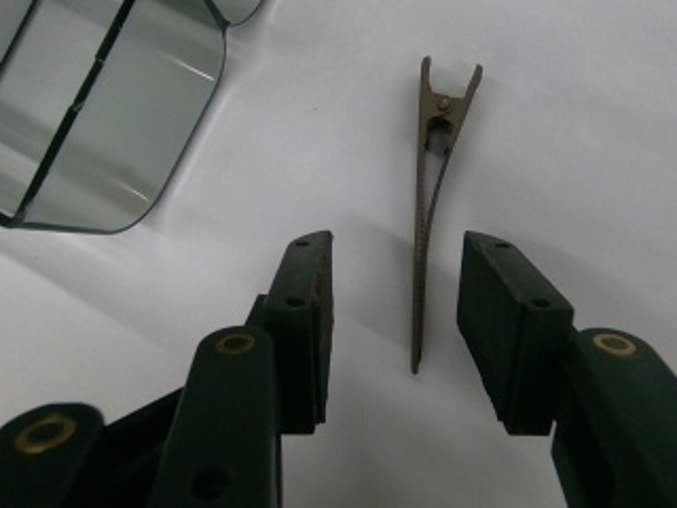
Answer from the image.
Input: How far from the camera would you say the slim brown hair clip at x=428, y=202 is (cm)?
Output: About 12.2 cm.
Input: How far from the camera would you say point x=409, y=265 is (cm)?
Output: About 12.2 cm.
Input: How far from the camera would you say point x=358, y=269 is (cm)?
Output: About 12.3 cm.
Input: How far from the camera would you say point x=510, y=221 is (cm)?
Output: About 11.9 cm.
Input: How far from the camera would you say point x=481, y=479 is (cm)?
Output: About 11.9 cm.
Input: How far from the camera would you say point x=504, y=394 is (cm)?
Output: About 7.4 cm.
